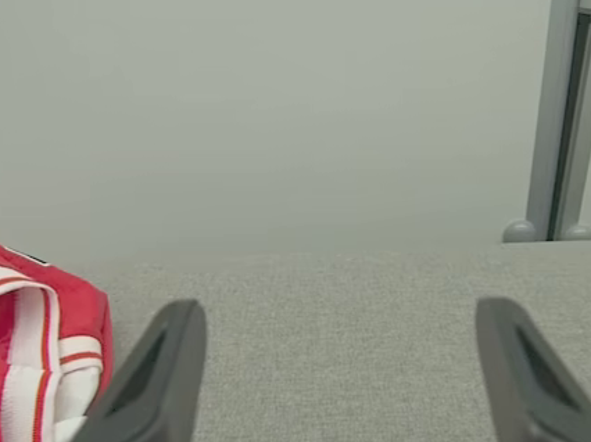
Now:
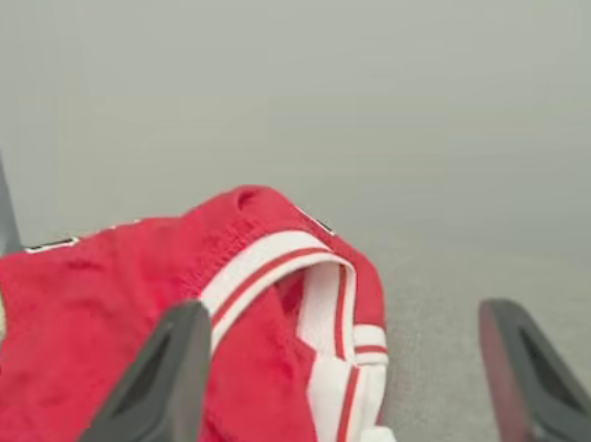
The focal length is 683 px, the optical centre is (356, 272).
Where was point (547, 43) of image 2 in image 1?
[284, 65]
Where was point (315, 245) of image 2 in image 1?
[10, 276]
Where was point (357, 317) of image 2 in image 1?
[64, 332]
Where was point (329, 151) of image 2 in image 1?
[112, 196]
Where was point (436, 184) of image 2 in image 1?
[220, 208]
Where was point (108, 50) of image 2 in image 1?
out of view
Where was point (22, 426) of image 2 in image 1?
out of view
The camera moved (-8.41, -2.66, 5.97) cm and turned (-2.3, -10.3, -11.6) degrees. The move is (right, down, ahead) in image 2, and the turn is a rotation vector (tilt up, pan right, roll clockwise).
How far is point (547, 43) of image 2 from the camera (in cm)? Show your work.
In image 1: (284, 65)
Lens distortion: small
Corrected for the turn = (284, 65) rotated by (2.3, 10.3, 11.6) degrees = (453, 36)
Parallax in x = 453 - 547 = -94 px
Pixels from centre = 453 - 356 = 97 px
Depth = (focal length * move right - pixels from centre * move ahead) / parallax = (683 * (-8.41) - 97 * 5.97) / (-94) = (-5744.03 - 579.09) / (-94) = -6323.12 / (-94) = 67.3 cm
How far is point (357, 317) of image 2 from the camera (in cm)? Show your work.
In image 1: (64, 332)
Lens distortion: small
Corrected for the turn = (64, 332) rotated by (2.3, 10.3, 11.6) degrees = (197, 257)
Parallax in x = 197 - 357 = -160 px
Pixels from centre = 197 - 356 = -159 px
Depth = (focal length * move right - pixels from centre * move ahead) / parallax = (683 * (-8.41) - (-159) * 5.97) / (-160) = (-5744.03 - (-949.23)) / (-160) = -4794.8 / (-160) = 30.0 cm
